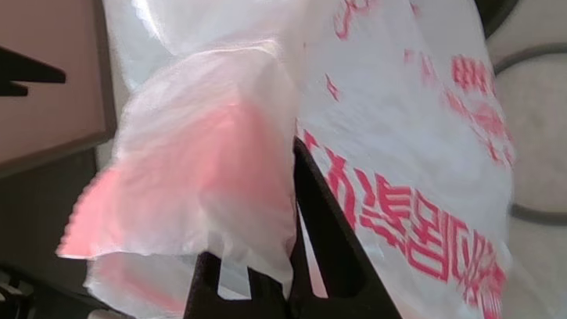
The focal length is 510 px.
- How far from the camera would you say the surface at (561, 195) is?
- Somewhere near 30.2in.
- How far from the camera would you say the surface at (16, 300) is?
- Somewhere near 26.0in.
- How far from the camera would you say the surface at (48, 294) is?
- Somewhere near 26.0in.
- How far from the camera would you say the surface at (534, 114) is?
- Somewhere near 29.7in.
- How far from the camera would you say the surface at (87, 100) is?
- Somewhere near 41.9in.
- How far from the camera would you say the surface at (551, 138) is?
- Somewhere near 29.7in.
